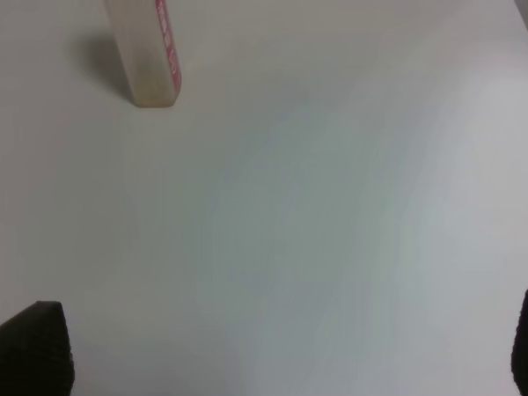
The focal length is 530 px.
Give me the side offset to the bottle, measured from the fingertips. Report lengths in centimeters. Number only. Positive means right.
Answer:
-11.6
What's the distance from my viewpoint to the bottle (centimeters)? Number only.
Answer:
44.9
